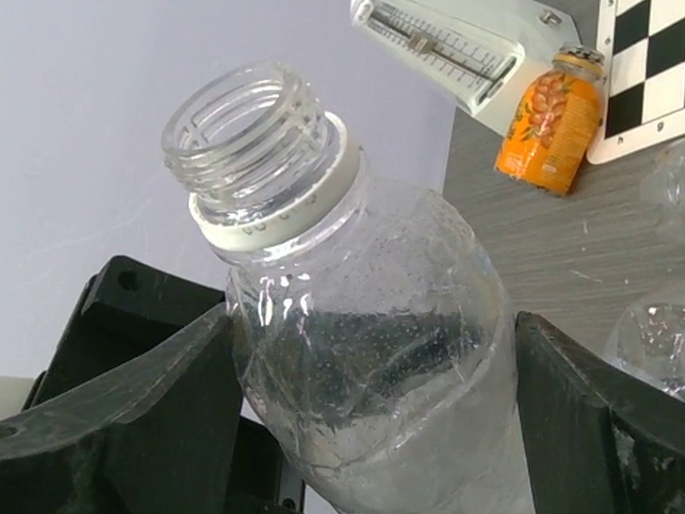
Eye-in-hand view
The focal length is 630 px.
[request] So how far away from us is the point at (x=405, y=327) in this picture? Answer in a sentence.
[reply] Relative to the camera, the point at (x=405, y=327) sits at a depth of 0.122 meters.
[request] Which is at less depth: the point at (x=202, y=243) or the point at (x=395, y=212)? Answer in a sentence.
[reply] Of the point at (x=202, y=243) and the point at (x=395, y=212), the camera is closer to the point at (x=395, y=212).
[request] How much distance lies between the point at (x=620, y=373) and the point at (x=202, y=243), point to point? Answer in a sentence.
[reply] The distance separating the point at (x=620, y=373) and the point at (x=202, y=243) is roughly 0.609 meters.
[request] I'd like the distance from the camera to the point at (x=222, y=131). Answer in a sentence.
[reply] From where the picture was taken, the point at (x=222, y=131) is about 0.107 meters away.
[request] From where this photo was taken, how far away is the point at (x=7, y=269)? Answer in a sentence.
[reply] The picture puts the point at (x=7, y=269) at a depth of 0.611 meters.
